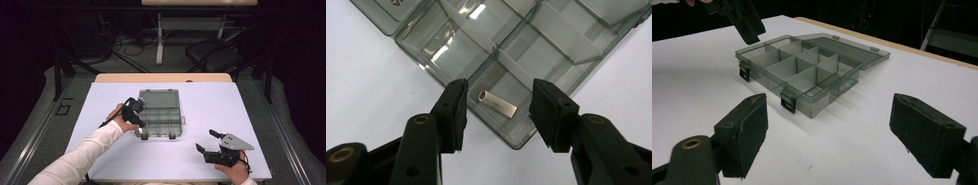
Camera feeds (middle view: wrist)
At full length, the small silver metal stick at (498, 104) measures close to four centimetres.
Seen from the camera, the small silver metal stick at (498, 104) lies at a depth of seventeen centimetres.
